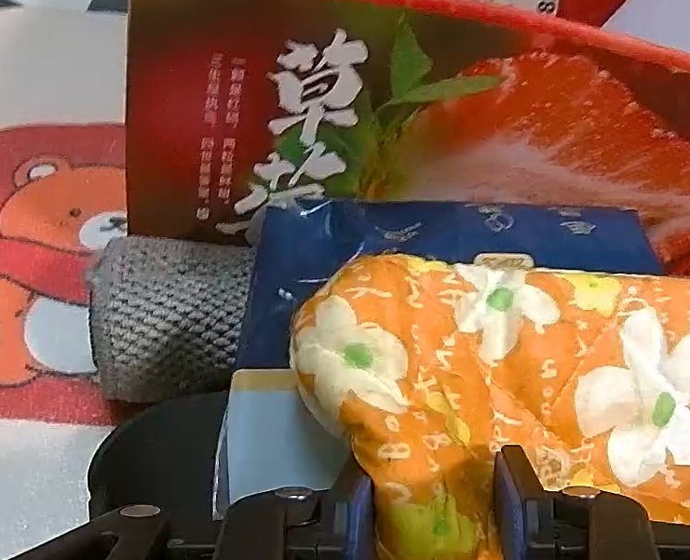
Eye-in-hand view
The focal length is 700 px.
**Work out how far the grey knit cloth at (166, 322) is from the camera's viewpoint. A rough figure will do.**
20 cm.

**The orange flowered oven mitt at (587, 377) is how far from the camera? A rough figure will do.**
16 cm.

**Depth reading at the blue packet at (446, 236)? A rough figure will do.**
21 cm.

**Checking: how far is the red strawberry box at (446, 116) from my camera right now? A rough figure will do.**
22 cm.

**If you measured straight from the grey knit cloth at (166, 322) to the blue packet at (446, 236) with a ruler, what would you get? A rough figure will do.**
9 cm.

